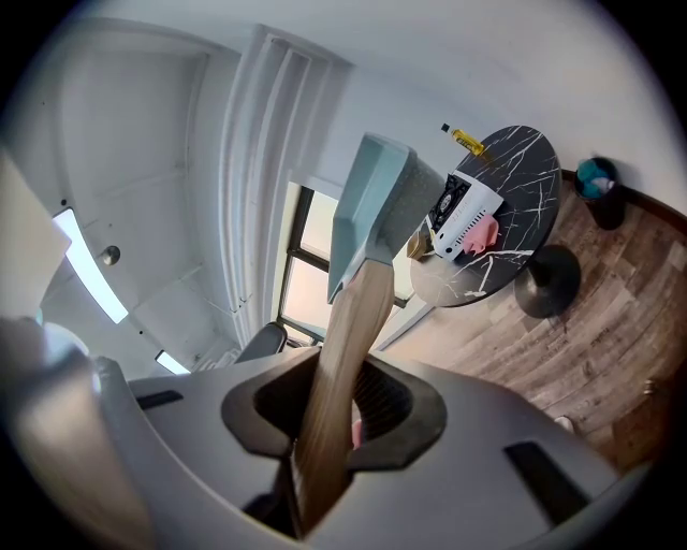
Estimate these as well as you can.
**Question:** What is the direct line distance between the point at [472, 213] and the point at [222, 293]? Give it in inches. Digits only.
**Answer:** 135.0

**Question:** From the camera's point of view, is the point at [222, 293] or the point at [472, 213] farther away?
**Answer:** point at [222, 293]

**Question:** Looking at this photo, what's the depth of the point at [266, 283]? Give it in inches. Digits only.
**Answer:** 88.6

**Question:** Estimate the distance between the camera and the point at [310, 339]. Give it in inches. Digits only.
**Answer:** 136.4

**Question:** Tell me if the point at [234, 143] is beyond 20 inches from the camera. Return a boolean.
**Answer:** True

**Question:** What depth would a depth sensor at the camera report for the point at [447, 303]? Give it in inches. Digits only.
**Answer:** 18.2

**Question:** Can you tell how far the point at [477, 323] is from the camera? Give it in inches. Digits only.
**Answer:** 39.1

